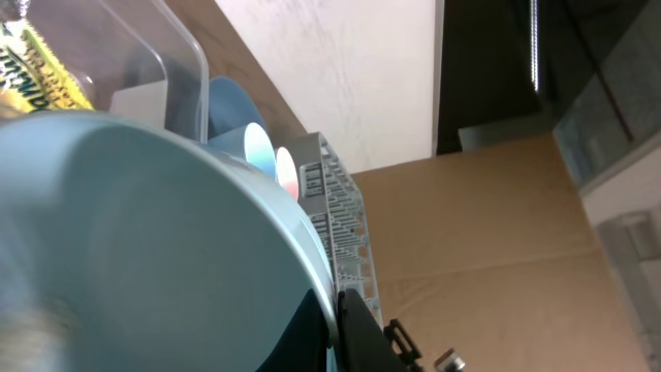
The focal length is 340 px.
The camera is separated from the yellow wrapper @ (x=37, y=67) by 179 mm.
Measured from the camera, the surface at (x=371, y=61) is 722 mm away.
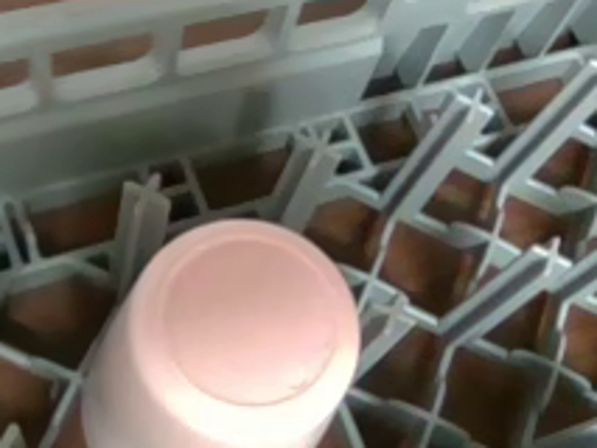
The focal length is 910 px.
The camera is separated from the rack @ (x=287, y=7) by 287 mm.
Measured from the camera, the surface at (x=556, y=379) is 325 mm away.
